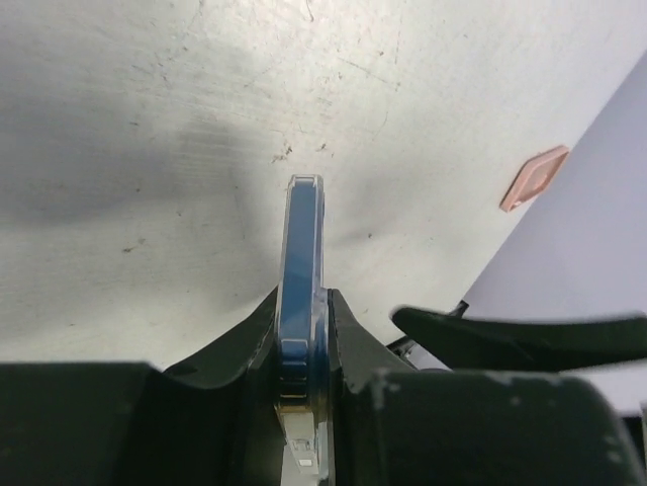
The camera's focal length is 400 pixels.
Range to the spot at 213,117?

Its depth is about 15.3cm.

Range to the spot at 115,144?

Its depth is about 13.3cm.

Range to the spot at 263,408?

Its depth is about 7.8cm.

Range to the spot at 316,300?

Its depth is about 13.0cm.

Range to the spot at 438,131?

Its depth is about 28.5cm.

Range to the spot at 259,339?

Its depth is about 9.2cm.

